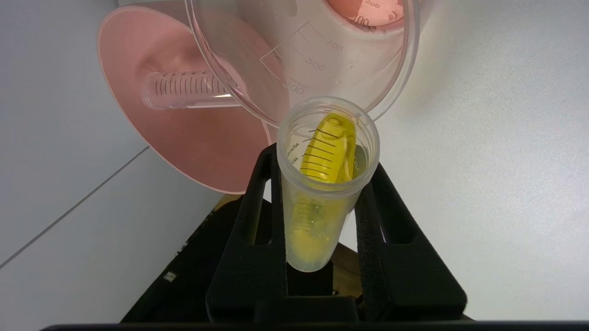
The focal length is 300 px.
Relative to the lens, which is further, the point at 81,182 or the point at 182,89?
the point at 81,182

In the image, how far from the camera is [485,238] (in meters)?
0.254

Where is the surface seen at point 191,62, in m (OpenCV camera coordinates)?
(-0.084, -0.085, 0.249)

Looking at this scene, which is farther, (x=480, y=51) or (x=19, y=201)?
(x=19, y=201)

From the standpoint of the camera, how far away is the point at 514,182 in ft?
0.678

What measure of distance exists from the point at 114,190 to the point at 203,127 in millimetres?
201

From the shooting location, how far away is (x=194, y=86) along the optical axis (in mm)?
226

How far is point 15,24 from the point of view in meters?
0.213

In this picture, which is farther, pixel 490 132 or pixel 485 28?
pixel 490 132

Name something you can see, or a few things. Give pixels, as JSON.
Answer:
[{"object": "beaker", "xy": [322, 55]}]

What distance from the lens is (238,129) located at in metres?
0.278

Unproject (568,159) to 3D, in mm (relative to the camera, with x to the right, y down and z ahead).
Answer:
(170, -2, 180)

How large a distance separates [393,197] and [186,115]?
232 mm

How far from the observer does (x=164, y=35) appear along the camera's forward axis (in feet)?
0.737

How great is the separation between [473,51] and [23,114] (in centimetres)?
33.7

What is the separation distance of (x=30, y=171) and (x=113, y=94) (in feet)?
0.411

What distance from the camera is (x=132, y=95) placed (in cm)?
24.5

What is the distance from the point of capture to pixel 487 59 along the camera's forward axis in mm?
165
